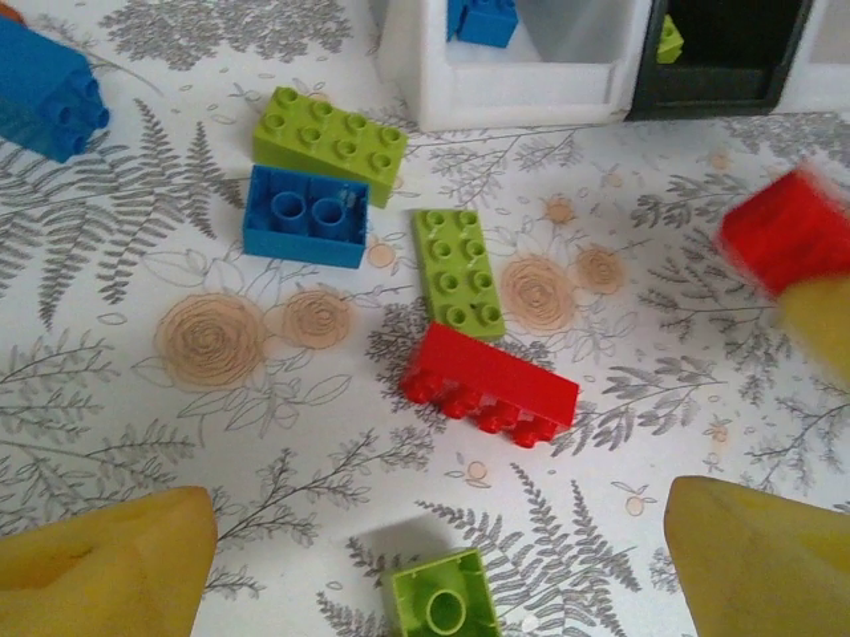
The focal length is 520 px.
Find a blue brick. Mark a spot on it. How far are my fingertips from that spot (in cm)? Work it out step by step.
Where the fingertips would meet: at (439, 508), depth ≈ 9.4 cm
Blue brick: at (492, 20), depth ≈ 29.3 cm
Ahead = object depth − fingertip depth = 29.3 − 9.4 = 19.9 cm
Right of the fingertips ≈ 3.4 cm
Down from the fingertips ≈ -20.5 cm
Total distance = √(ahead² + right² + down²) = √(19.9² + 3.4² + (-20.5)²) = 28.8 cm
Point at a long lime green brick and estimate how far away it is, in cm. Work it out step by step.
Position in the image: (306, 136)
Edge pixels: (261, 120), (397, 169)
Size in pixels = √((397 − 261)² + (169 − 120)²) = 145 px
Physical size ≈ 6.1 cm
Depth = focal length × physical size / size in pixels = 520 × 6.1 / 145 = 21.9 cm
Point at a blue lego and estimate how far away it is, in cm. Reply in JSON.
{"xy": [51, 106], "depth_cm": 18.8}
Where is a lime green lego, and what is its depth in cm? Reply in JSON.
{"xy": [438, 597], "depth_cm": 17.3}
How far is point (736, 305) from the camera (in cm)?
28.6
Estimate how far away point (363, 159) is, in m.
0.229
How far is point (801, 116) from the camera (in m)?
0.382
